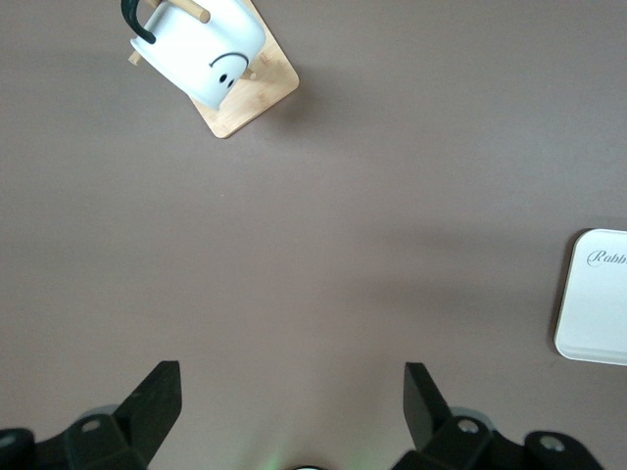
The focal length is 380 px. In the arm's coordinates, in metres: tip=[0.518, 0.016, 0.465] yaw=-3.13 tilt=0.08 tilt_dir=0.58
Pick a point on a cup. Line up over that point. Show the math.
Cup: at (203, 58)
Spot straight below the gripper: (329, 239)
Error right in the image ≈ -0.093 m
Error up in the image ≈ 0.194 m
Image right, in the arm's axes = (cos(yaw), sin(yaw)) = (cos(-3.13), sin(-3.13)) = (-1.000, -0.012)
Image up, in the arm's axes = (-sin(yaw), cos(yaw)) = (0.012, -1.000)
Move = error right × image right + error up × image up = -0.093 × (-1.000, -0.012) + 0.194 × (0.012, -1.000) = (0.095, -0.193) m
Target = tip + move = (0.518, 0.016) + (0.095, -0.193) = (0.613, -0.177) m
Length of the move = √(0.095² + (-0.193)²) = 0.215 m
Lined up already (within 0.02 m)? 0.215 ≥ 0.02, so no
